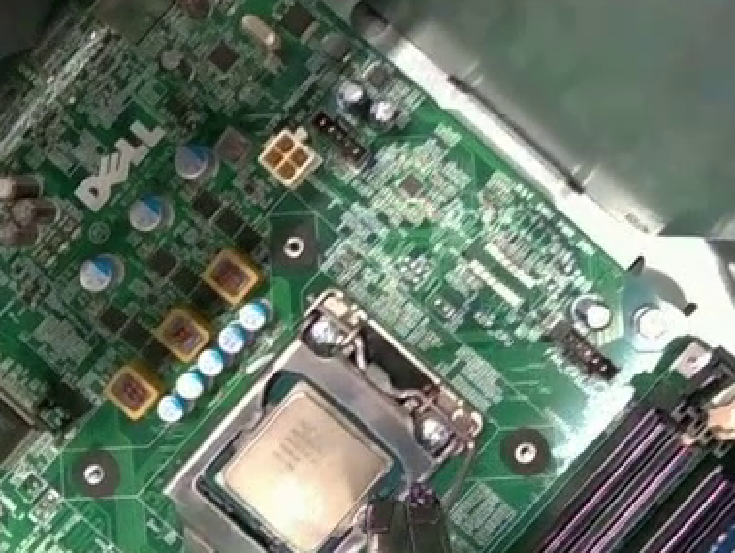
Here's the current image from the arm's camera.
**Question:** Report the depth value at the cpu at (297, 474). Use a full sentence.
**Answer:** The camera sees the cpu at (297, 474) at a depth of 18.6 cm.

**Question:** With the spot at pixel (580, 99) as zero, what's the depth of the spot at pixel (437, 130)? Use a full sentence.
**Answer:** Taking the spot at pixel (580, 99) as the reference, the spot at pixel (437, 130) is farther away by 4.9 cm.

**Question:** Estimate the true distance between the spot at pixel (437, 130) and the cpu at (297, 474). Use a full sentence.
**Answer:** distance from the spot at pixel (437, 130) to the cpu at (297, 474) is roughly 9.0 cm

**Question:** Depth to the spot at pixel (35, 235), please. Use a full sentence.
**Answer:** The distance between the lens and the spot at pixel (35, 235) is 19.0 cm.

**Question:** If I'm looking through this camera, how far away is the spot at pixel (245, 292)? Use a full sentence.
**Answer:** The spot at pixel (245, 292) appears at a camera distance of 18.3 cm.

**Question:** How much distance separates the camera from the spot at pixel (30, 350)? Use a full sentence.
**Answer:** From the viewpoint of this photo, the spot at pixel (30, 350) is 19.2 cm away.

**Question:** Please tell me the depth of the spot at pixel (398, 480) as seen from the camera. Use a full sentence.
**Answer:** The spot at pixel (398, 480) sits 18.7 cm from the camera.

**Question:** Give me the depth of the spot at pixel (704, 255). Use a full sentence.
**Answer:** The distance between the lens and the spot at pixel (704, 255) is 19.6 cm.

